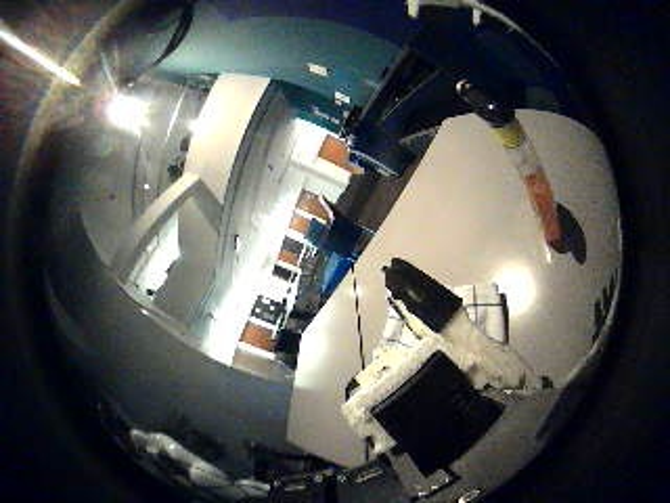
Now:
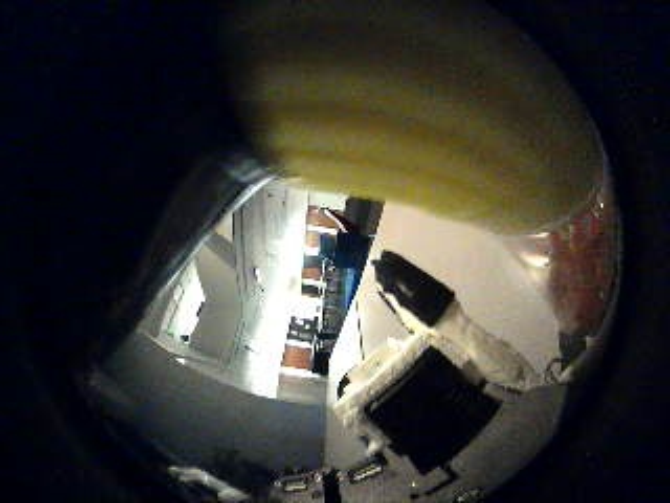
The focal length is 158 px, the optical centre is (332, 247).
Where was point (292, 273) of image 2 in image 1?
[269, 251]
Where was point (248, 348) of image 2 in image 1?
[211, 316]
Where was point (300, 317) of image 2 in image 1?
[267, 296]
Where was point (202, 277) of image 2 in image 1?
[181, 233]
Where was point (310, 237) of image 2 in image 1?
[296, 221]
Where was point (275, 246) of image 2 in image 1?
[260, 220]
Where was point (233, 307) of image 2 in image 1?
[205, 270]
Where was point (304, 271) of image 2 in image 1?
[281, 253]
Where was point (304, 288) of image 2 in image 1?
[277, 269]
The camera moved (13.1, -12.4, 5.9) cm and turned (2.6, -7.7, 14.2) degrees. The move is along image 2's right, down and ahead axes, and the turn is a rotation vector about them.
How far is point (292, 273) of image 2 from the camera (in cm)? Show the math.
In image 1: (269, 251)
Lens distortion: small
Corrected for the turn = (269, 251) rotated by (-2.6, 7.7, -14.2) degrees = (296, 270)
Shift in x = 296 - 292 = 4 px, too small to triangulate
Depth by eye: about 622.9 cm
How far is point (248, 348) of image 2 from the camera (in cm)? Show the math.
In image 1: (211, 316)
Lens distortion: too large to triangulate
Depth by eye: about 439.7 cm
